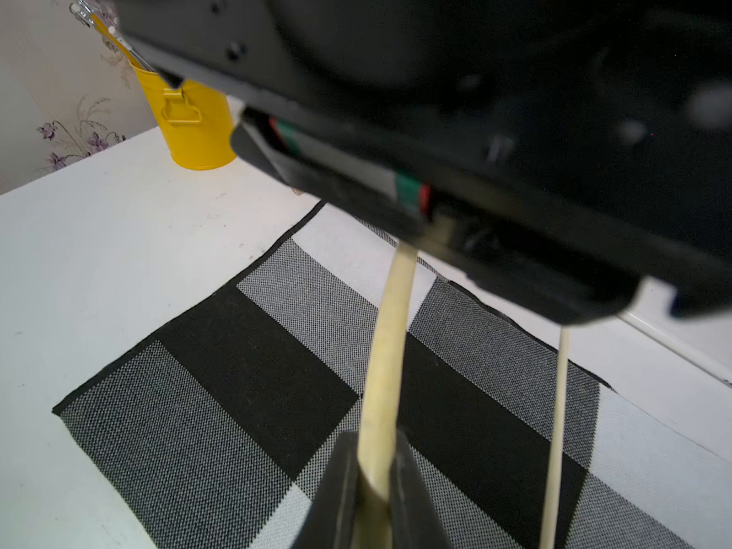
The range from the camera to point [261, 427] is 239 mm.
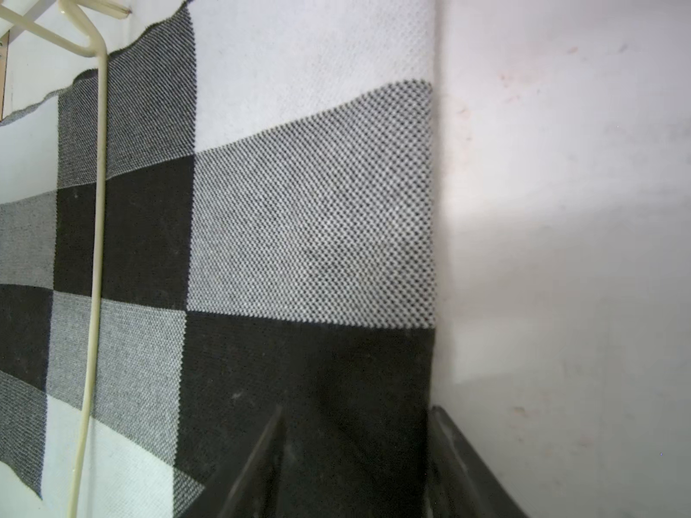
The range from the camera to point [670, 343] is 68 mm.
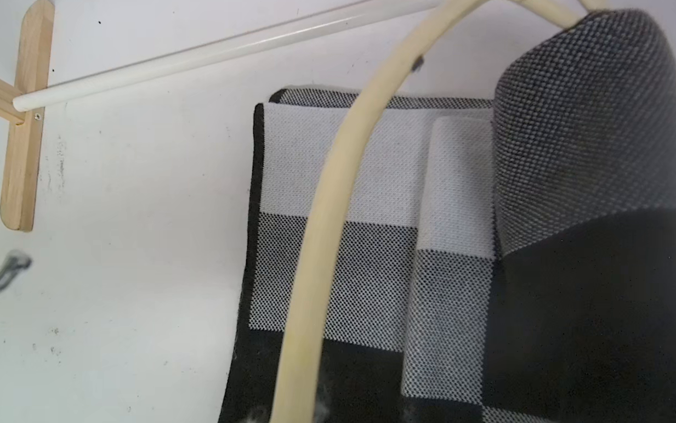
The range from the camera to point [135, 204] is 291 mm.
